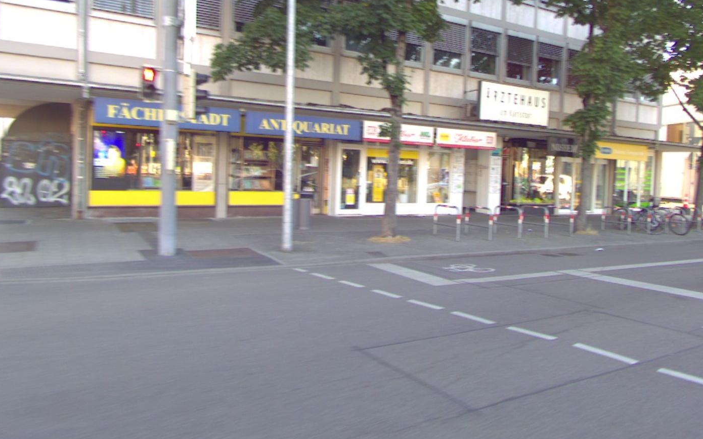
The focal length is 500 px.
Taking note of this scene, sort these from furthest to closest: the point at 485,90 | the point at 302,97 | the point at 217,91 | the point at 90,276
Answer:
the point at 485,90 → the point at 302,97 → the point at 217,91 → the point at 90,276

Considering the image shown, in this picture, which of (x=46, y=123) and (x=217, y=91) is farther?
(x=46, y=123)

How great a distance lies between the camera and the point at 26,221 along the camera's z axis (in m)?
11.2

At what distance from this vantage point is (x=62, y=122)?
51.0ft

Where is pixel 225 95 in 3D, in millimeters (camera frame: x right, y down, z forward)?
(-3030, -2865, 11796)

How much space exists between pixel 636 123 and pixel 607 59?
11676 mm

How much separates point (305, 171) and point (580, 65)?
8.86 metres

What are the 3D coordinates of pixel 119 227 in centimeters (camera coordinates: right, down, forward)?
(-518, 18, 1100)

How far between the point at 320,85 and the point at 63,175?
820 cm

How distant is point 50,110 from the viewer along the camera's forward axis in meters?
15.4

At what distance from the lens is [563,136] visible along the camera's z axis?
61.6 ft

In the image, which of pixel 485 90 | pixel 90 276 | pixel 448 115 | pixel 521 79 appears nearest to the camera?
pixel 90 276

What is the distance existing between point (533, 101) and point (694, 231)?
637 centimetres

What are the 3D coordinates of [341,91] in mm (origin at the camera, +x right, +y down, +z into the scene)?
(-326, -3882, 15581)

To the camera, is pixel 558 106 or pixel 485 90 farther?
pixel 558 106

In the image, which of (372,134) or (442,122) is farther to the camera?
(442,122)

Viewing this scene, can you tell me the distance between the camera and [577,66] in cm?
1395

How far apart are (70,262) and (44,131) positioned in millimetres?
8656

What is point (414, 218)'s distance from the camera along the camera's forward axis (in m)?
15.7

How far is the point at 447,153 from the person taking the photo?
18.7 m

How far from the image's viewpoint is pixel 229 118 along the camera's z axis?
12278 millimetres

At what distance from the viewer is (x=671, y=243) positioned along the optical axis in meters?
14.3

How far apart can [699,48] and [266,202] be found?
45.0 feet
